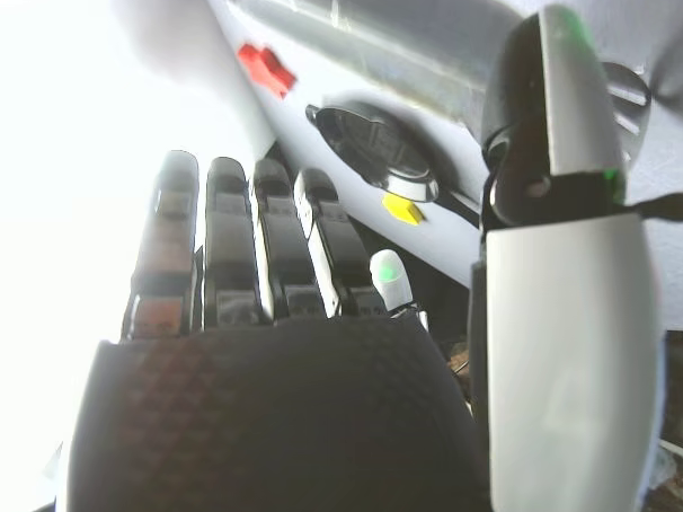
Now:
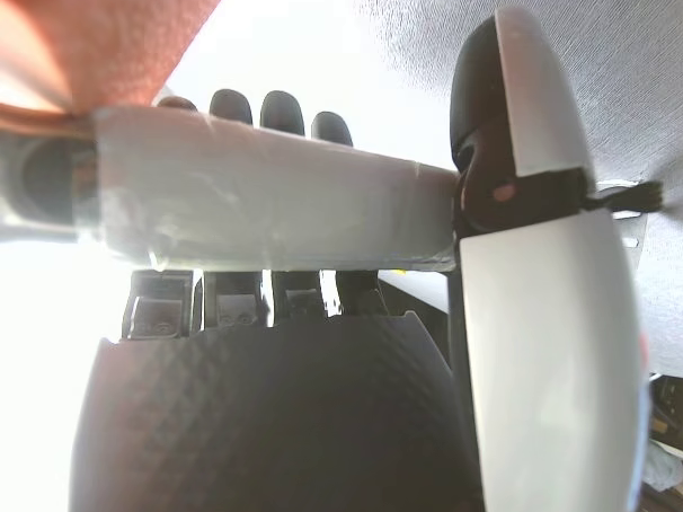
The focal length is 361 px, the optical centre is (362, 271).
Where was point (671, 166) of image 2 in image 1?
[673, 46]
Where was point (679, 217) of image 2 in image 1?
[678, 110]
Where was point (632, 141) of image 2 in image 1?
[639, 21]
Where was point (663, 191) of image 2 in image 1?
[665, 78]
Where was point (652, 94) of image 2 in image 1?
out of view
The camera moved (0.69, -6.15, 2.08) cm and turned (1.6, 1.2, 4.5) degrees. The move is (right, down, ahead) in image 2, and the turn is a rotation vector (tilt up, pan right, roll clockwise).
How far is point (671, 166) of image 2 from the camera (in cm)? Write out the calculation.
Same point in image 1: (673, 46)
Lens distortion: too large to triangulate
Depth ≈ 12.4 cm
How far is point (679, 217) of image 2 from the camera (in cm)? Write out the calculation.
Same point in image 1: (678, 110)
Lens distortion: too large to triangulate
Depth ≈ 14.6 cm
